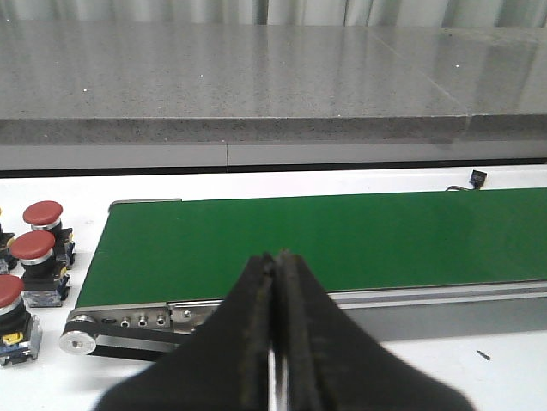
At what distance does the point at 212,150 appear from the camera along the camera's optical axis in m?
0.648

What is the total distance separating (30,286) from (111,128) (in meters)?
0.262

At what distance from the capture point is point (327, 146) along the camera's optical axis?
66.5 centimetres

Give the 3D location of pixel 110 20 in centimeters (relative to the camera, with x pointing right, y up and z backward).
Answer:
(-42.7, 48.5, -109.1)

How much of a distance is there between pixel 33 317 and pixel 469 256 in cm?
41.1

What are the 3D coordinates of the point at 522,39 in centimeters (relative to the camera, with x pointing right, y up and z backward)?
(65.3, 43.4, -109.4)

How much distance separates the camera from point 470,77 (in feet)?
2.632

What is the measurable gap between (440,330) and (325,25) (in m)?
0.963

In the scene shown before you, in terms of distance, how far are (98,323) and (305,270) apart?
0.287m

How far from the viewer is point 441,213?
472 millimetres

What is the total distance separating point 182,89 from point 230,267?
0.406 m

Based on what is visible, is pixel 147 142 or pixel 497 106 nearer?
pixel 147 142

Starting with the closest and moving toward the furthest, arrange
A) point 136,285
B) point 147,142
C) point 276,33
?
1. point 136,285
2. point 147,142
3. point 276,33

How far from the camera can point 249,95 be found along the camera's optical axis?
2.255ft

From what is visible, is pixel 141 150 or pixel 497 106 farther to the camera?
pixel 497 106

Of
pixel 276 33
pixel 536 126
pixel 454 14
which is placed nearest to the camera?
pixel 536 126

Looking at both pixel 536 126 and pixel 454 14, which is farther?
pixel 454 14

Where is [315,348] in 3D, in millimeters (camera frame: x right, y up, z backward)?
(7, -24, -72)

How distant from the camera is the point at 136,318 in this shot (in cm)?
35.4

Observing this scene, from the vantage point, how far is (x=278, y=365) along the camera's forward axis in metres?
0.103

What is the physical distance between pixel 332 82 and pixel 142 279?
52.5cm

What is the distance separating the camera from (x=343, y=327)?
0.080 metres

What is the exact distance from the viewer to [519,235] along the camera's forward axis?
1.451 feet
